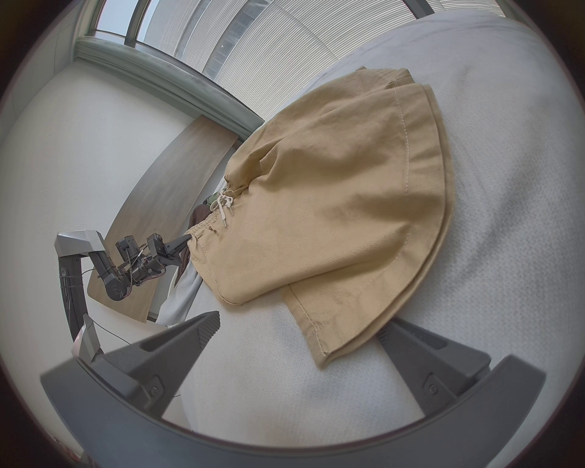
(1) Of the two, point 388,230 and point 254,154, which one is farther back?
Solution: point 254,154
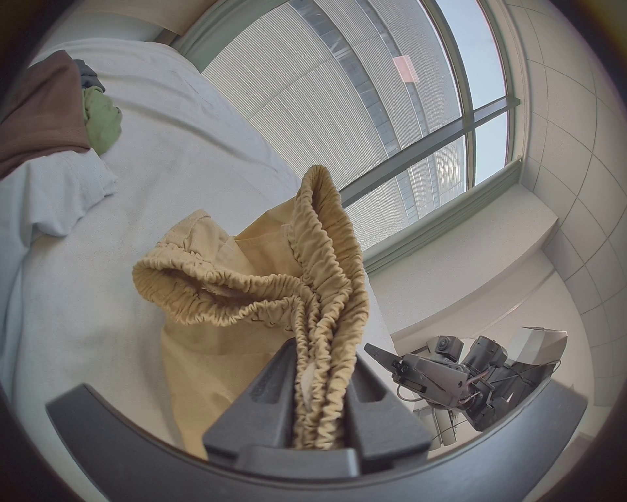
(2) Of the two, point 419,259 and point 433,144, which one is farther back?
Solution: point 419,259
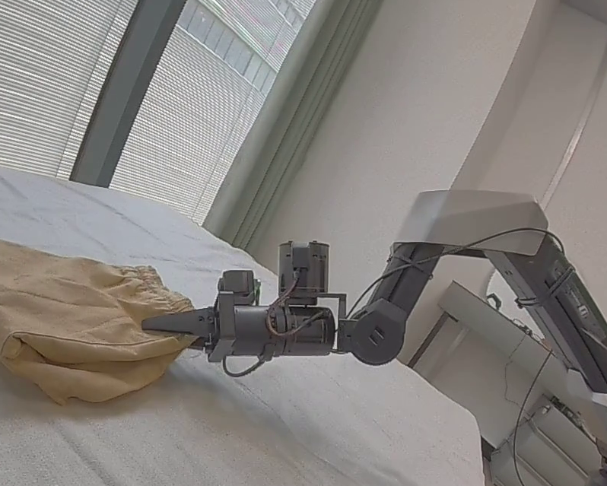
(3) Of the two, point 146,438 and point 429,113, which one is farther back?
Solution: point 429,113
